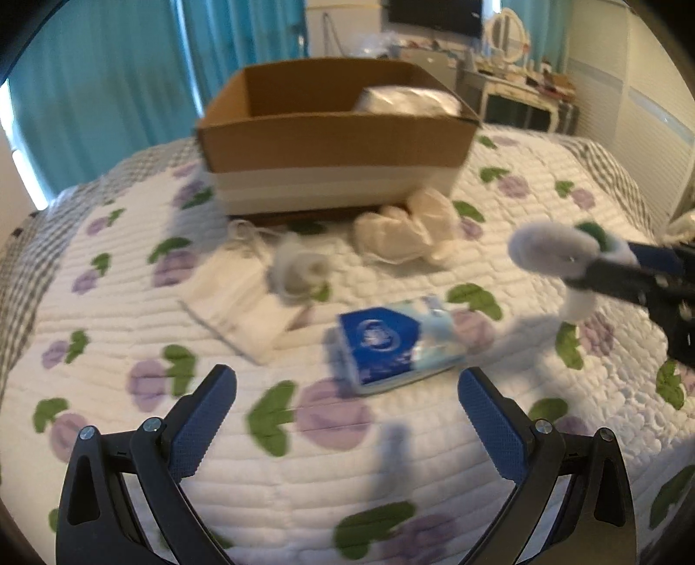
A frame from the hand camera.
What is the range offset of the cardboard box at (335,144) behind the spot at pixel (432,460)?
1) 8.1cm
2) 4.4cm

2

In the actual world, the spot at pixel (262,445) is how far from the cardboard box at (335,144)?
1) 19.9cm
2) 36.0cm

1

Give the depth of the spot at pixel (413,111) relative to the camera.
1) 12.1cm
2) 17.1cm
3) 24.3cm

2

Tell me how far it is between the spot at pixel (351,325) and the spot at pixel (465,452).
1) 10.7cm
2) 45.3cm
3) 22.0cm
4) 5.2cm

1

So how far away from us is the spot at pixel (458,418) in this picture?
1) 13.9cm
2) 30.5cm
3) 67.0cm
4) 6.4cm

1

How far off is the spot at pixel (351,325) from whoever took this picture?
1) 16.6cm
2) 8.1cm

1

